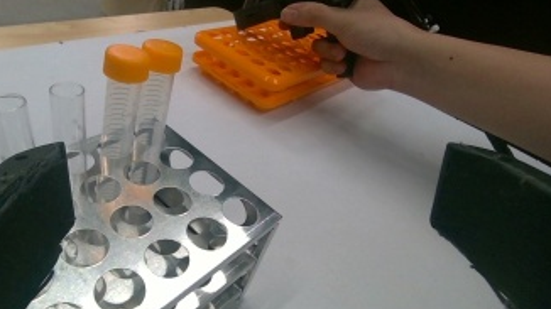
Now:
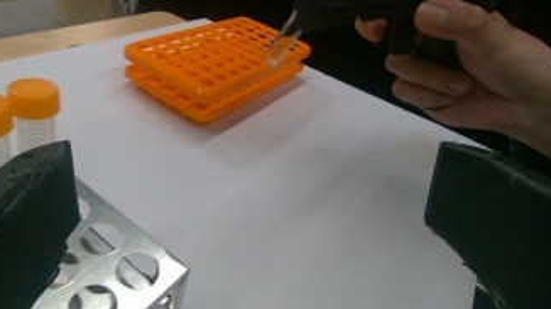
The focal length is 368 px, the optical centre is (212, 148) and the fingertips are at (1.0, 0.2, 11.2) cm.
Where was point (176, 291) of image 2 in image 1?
[263, 240]
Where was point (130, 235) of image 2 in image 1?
[227, 185]
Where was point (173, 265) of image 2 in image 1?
[266, 213]
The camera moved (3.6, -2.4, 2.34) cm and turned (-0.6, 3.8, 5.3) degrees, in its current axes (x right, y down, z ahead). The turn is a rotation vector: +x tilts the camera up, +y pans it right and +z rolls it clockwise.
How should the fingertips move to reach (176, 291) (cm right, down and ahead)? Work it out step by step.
Same point in image 1: (263, 240)
Lens distortion: small
With the camera's turn undone = (263, 240) rotated by (0.6, -3.8, -5.3) degrees = (246, 231)
Disparity in x = 246 - 176 = 70 px
Pixels from centre = 246 - 212 = 34 px
Depth = (focal length * move right - pixels from centre * move ahead) / disparity = (368 * 3.6 - 34 * 2.34) / 70 = (1324.8 - 79.56) / 70 = 1245.24 / 70 = 17.8 cm
Right of the camera = (x - centre x) * depth / focal length = (176 - 212) * 17.8 / 368 = -1.7 cm
Down from the camera = (y - centre y) * depth / focal length = (291 - 148) * 17.8 / 368 = 6.9 cm
From the fingertips = (right, down, depth) - fingertips = (-1.7, 6.9, 17.8) - (1.0, 0.2, 11.2) = (-2.7, 6.7, 6.6) cm
Would closing now pinch that exact spot? no
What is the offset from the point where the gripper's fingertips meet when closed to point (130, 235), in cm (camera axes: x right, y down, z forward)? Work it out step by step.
Same point in image 1: (227, 185)
Lens distortion: small
With the camera's turn undone = (227, 185) rotated by (0.6, -3.8, -5.3) degrees = (206, 181)
Disparity in x = 206 - 130 = 76 px
Pixels from centre = 206 - 212 = -6 px
Depth = (focal length * move right - pixels from centre * move ahead) / disparity = (368 * 3.6 - (-6) * 2.34) / 76 = (1324.8 - (-14.04)) / 76 = 1338.84 / 76 = 17.6 cm
Right of the camera = (x - centre x) * depth / focal length = (130 - 212) * 17.6 / 368 = -3.9 cm
Down from the camera = (y - centre y) * depth / focal length = (235 - 148) * 17.6 / 368 = 4.2 cm
From the fingertips = (right, down, depth) - fingertips = (-3.9, 4.2, 17.6) - (1.0, 0.2, 11.2) = (-4.9, 4.0, 6.4) cm
Would closing now pinch that exact spot? no
